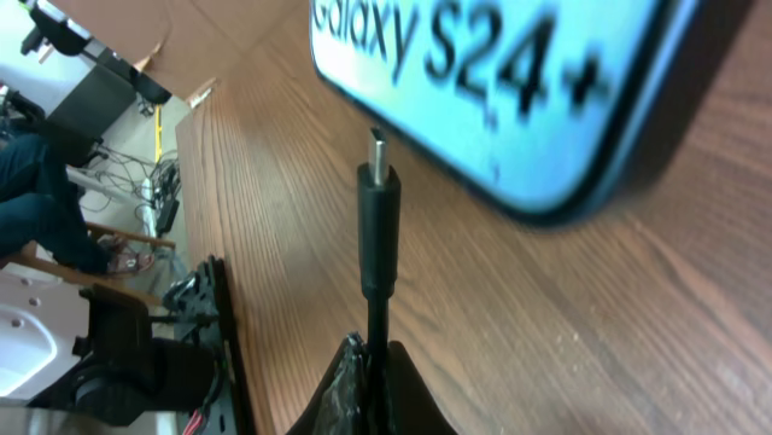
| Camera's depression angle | 49 degrees |
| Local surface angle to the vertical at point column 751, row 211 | 90 degrees |
